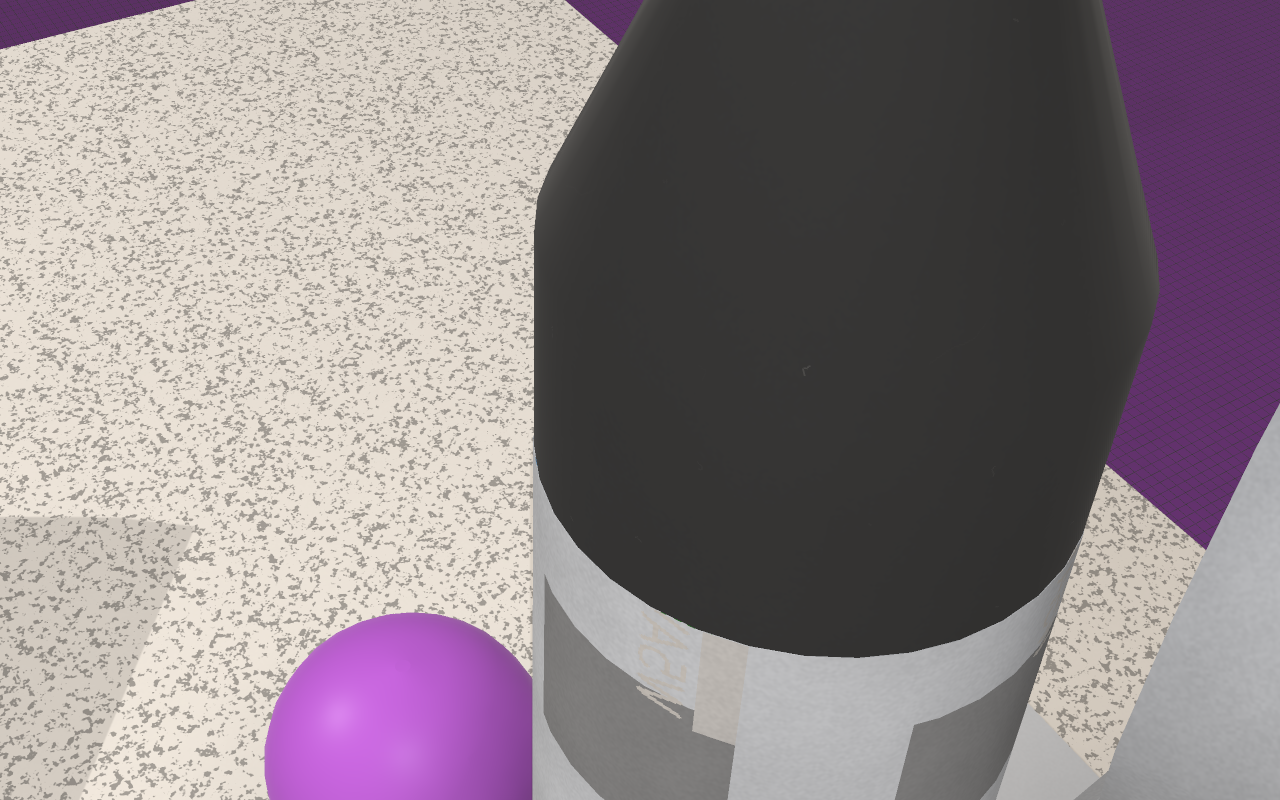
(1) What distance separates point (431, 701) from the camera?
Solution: It's 12.2 inches away.
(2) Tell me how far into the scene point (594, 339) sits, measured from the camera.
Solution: It's about 7.4 inches away.
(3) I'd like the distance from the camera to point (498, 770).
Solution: Estimated at 12.3 inches.
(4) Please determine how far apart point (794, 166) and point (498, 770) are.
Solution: It comes to 6.9 inches.
